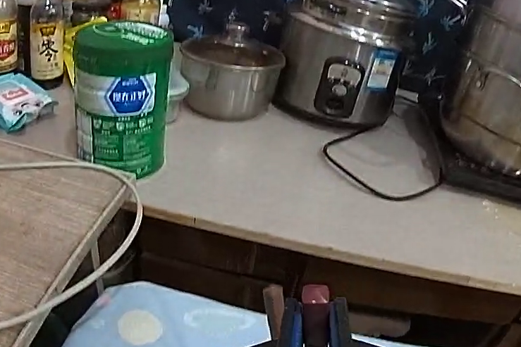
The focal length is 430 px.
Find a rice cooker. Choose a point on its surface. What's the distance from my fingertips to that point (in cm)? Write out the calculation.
Where the fingertips would meet: at (314, 310), depth: about 13.1 cm
Rice cooker: at (347, 38), depth: about 69.1 cm
Forward = object depth - fingertip depth = 69.1 - 13.1 = 56.0 cm
Right of the fingertips: about 5.3 cm
Down from the fingertips: about -30.2 cm
Total distance = sqrt(forward^2 + right^2 + down^2) = sqrt(56.0^2 + 5.3^2 + (-30.2)^2) = 63.8 cm
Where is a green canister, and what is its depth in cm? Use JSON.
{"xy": [123, 60], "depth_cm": 43.4}
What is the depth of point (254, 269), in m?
0.705
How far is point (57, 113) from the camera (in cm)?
62.1
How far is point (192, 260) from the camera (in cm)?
70.1
